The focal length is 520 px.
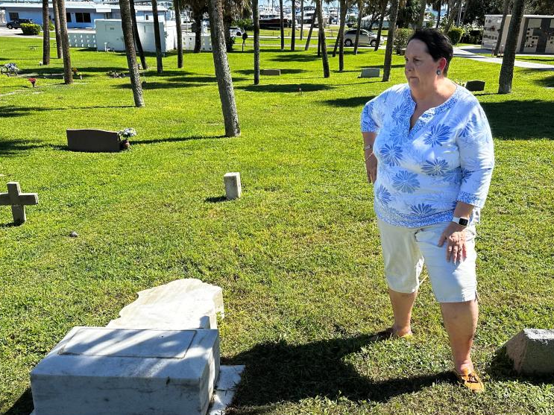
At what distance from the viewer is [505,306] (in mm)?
4134

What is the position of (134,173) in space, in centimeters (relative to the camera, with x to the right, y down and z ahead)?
(-242, -58, 882)

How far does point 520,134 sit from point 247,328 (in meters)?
8.83

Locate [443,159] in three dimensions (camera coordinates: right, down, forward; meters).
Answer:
(0.89, -0.26, 2.74)

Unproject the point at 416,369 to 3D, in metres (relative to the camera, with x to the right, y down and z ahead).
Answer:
(0.91, 1.06, 3.36)

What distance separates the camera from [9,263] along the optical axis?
5.36m

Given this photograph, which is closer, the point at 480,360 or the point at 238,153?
the point at 480,360

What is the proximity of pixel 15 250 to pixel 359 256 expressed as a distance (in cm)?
371

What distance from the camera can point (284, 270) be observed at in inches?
195

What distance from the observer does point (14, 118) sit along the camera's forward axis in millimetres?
14115

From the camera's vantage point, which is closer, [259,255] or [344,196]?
[259,255]

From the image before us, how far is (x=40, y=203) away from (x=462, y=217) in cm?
630

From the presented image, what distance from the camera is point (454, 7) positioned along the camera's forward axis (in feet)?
128

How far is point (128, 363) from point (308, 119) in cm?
1127

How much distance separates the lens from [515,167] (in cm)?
810

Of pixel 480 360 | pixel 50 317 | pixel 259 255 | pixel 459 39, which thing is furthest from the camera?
pixel 459 39

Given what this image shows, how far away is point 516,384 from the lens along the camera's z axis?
3.15 m

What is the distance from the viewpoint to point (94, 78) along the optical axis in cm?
2450

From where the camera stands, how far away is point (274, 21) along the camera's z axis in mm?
75625

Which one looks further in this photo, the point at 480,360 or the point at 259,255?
the point at 259,255

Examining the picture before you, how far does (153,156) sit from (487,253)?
6.75 metres

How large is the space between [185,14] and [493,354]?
58.8 meters

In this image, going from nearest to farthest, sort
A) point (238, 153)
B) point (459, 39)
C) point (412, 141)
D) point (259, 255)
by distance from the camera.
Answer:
point (412, 141) → point (259, 255) → point (238, 153) → point (459, 39)
